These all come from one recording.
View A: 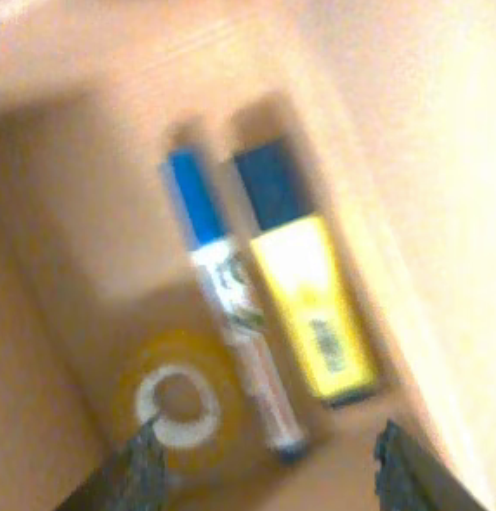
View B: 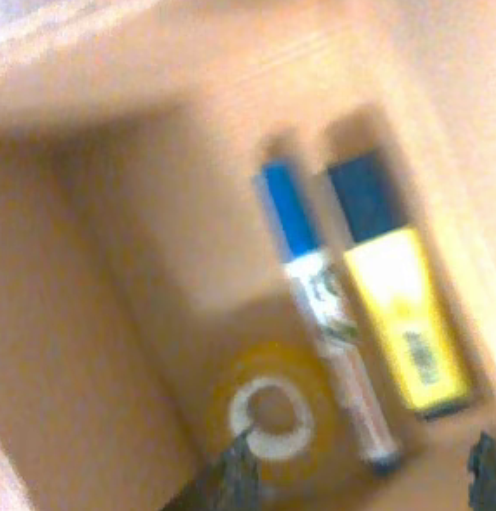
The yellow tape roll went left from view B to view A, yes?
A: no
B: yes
B: yes
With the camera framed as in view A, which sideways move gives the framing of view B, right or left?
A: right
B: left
B: left
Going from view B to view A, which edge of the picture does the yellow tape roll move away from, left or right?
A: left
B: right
B: right
